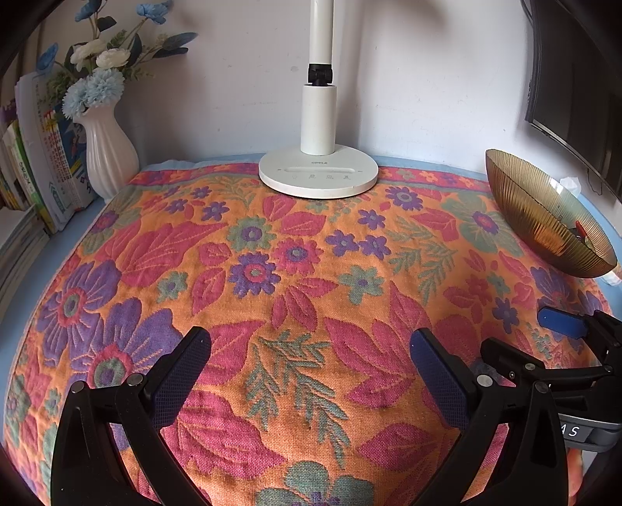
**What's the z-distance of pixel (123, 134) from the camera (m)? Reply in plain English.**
Looking through the camera, pixel (123, 134) is about 0.255 metres away.

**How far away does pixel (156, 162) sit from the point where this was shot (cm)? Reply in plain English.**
Measured from the camera, pixel (156, 162) is 38.6 centimetres away.

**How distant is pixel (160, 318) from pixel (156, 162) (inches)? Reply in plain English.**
From pixel (156, 162) to pixel (160, 318) it is 15.7 inches.

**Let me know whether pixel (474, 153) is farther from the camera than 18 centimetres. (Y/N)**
Y.

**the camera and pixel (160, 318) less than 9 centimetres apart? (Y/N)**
N.

